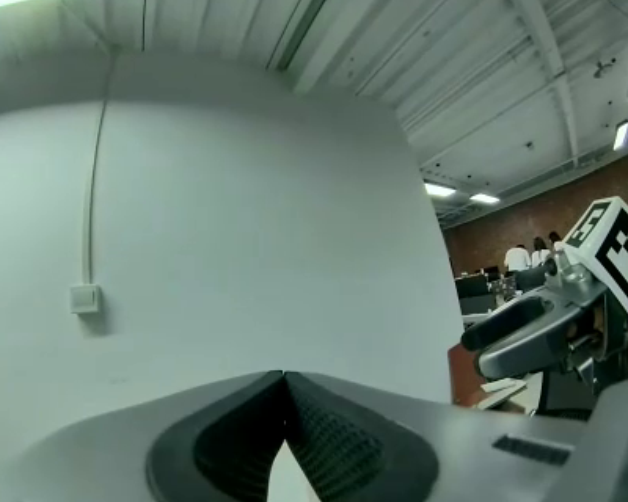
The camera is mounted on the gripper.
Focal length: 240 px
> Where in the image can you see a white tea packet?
White tea packet not found.
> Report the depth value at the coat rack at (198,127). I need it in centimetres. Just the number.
Not in the image.
> Where in the image can you see a bare wall?
(255,250)
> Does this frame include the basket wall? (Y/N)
N.
